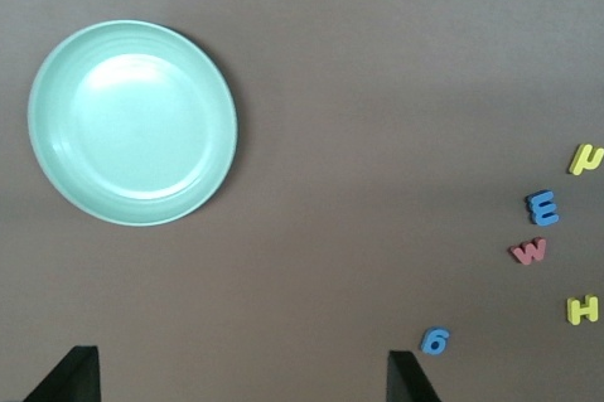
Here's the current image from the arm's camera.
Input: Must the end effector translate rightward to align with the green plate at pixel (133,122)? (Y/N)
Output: N
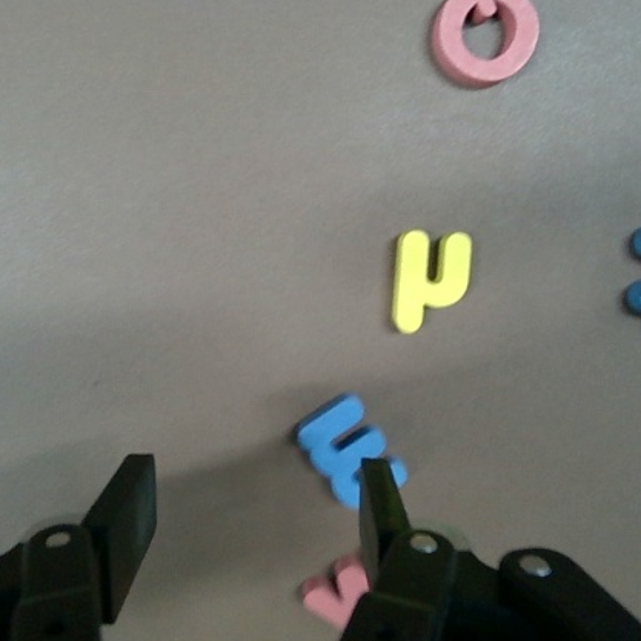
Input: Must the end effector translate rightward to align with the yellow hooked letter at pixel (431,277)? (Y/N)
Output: Y
